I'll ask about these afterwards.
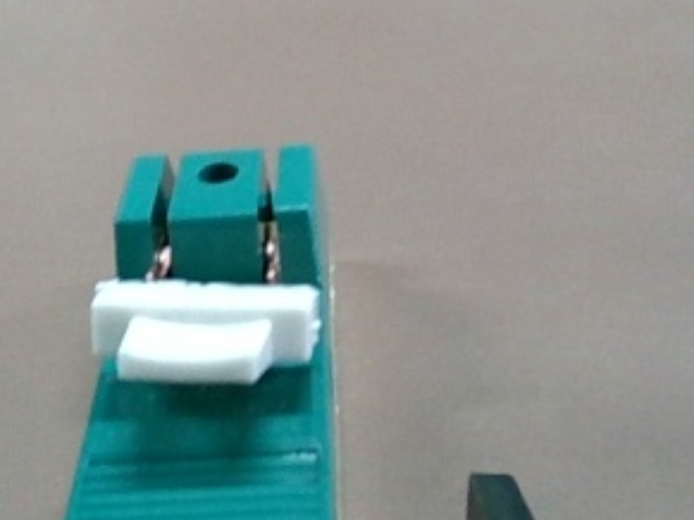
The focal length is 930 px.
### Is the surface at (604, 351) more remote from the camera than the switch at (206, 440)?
Yep.

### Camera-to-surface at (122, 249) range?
188 mm.

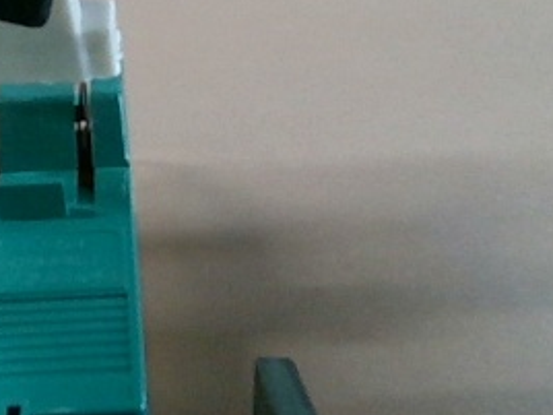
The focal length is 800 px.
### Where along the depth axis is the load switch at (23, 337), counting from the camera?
142 mm.

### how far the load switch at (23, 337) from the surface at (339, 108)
163 mm.

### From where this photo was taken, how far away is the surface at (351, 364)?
184 mm.

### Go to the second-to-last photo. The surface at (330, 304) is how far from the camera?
219 mm.

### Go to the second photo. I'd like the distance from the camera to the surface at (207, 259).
209 mm.

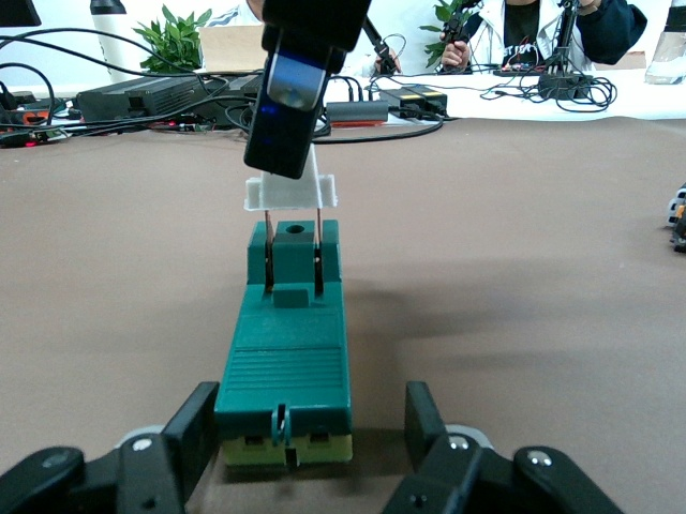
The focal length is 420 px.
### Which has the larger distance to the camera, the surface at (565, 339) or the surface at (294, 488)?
The surface at (565, 339).

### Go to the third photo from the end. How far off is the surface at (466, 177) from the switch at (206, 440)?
147 mm.

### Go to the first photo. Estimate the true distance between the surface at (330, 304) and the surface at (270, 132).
110 mm.

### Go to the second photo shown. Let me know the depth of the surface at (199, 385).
175 mm.

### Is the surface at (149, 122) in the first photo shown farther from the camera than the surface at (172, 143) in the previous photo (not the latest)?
Yep.

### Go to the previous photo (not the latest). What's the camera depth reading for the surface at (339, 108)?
279 mm.

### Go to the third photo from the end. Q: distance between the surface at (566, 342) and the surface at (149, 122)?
173 mm.

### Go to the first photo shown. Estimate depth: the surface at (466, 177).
282 mm.

